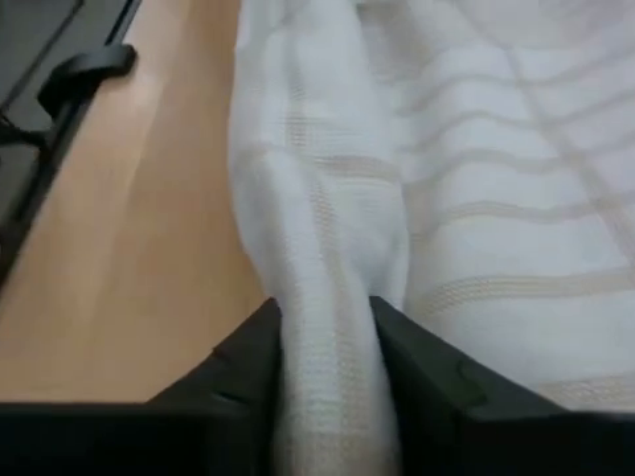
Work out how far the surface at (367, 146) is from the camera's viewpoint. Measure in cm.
14.6 cm
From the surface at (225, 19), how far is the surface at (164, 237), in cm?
13.2 cm
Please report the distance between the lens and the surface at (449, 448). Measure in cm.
6.3 cm
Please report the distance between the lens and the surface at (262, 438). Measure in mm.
68 mm
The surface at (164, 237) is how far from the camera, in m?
0.132 m
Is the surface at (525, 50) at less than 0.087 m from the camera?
no
